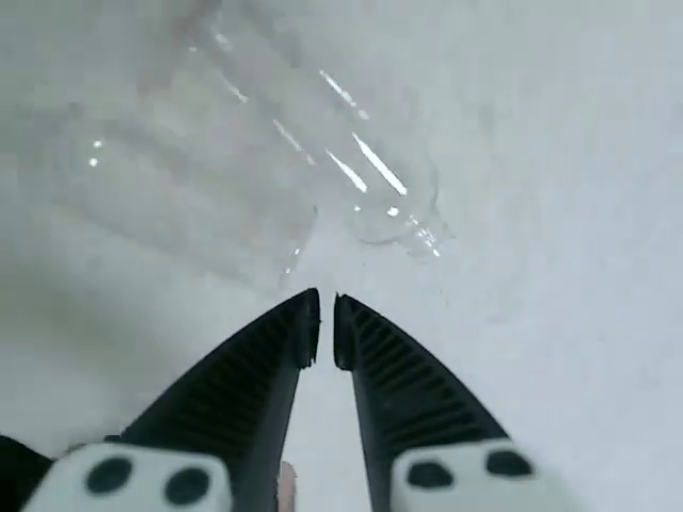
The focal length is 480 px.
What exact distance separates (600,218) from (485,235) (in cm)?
4.8

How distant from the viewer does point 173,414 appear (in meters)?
0.089

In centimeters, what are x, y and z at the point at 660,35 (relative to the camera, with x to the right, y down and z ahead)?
(11.6, -8.2, 17.8)

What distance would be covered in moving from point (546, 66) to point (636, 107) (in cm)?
4.0

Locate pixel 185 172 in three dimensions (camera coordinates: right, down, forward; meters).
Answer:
(-0.066, -0.034, 0.194)

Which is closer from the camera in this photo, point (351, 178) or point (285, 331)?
point (285, 331)

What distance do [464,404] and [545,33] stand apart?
0.147 meters

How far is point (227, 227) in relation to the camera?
0.201m

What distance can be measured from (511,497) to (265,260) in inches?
5.99

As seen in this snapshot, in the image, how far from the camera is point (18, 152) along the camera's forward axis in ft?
0.623

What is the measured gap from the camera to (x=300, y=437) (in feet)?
0.784

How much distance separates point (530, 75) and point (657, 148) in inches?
2.39

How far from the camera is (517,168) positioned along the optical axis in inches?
7.62

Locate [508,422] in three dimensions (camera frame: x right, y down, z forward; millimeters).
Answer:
(79, 82, 238)

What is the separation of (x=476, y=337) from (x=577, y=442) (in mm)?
82

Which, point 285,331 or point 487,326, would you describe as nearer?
point 285,331

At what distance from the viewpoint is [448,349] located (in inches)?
8.76

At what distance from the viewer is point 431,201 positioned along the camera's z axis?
19.7 cm

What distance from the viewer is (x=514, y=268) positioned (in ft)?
0.684

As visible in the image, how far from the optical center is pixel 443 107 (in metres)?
0.185
